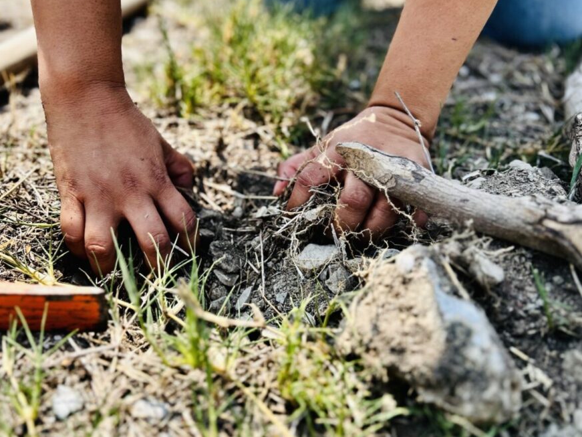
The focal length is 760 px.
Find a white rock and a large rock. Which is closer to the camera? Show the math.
White rock: at (317, 256), depth ≈ 69.4 cm
Large rock: at (433, 339), depth ≈ 55.3 cm
Depths: 55.3 < 69.4
Closer: large rock
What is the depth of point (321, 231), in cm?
71.5
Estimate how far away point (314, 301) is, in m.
0.673
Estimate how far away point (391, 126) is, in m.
0.717
